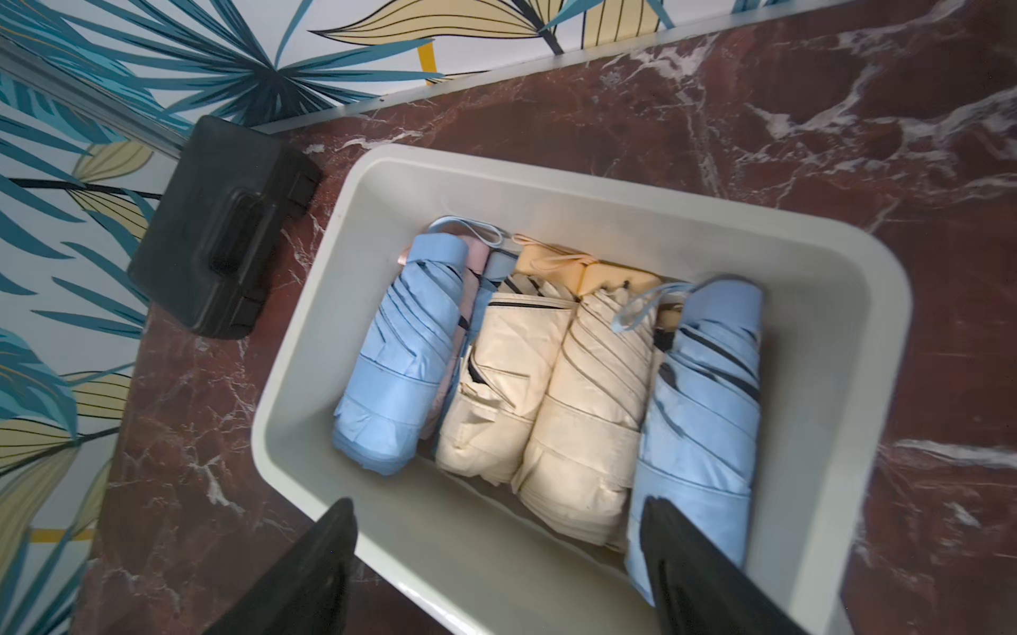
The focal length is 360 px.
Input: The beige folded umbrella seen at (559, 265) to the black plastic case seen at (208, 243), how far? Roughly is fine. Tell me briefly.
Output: Best guess: 42 centimetres.
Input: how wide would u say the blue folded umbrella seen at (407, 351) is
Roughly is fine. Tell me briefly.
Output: Probably around 6 centimetres.
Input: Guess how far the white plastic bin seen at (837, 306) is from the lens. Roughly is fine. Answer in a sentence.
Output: I'd say 15 centimetres.
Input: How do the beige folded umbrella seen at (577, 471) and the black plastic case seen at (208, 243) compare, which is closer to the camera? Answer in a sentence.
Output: It's the beige folded umbrella.
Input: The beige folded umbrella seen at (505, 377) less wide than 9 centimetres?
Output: yes
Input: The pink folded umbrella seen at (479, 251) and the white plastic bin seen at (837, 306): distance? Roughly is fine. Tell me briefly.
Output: Around 22 centimetres.
